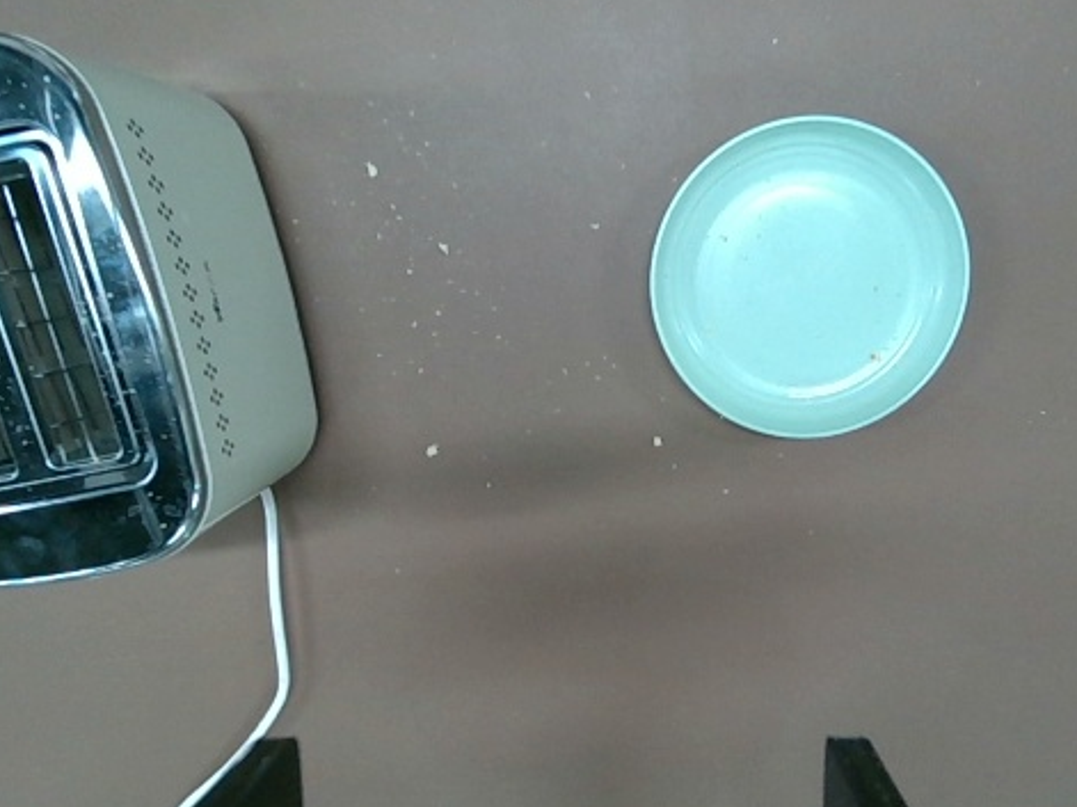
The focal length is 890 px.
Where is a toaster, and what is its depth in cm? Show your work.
Position in the image: (99, 371)
Opposite edges: (100, 65), (100, 572)
Apparent size = 572 - 65 = 507 px
True size ≈ 23.8 cm
Depth = focal length · true size / apparent size = 890 · 23.8 / 507 = 41.8 cm
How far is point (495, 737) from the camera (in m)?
0.643
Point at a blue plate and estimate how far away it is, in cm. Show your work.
Position in the image: (810, 264)
Opposite edges: (809, 117), (809, 437)
Apparent size = 437 - 117 = 320 px
True size ≈ 19.8 cm
Depth = focal length · true size / apparent size = 890 · 19.8 / 320 = 55.1 cm
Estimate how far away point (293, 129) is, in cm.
55.1
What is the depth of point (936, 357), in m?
0.561
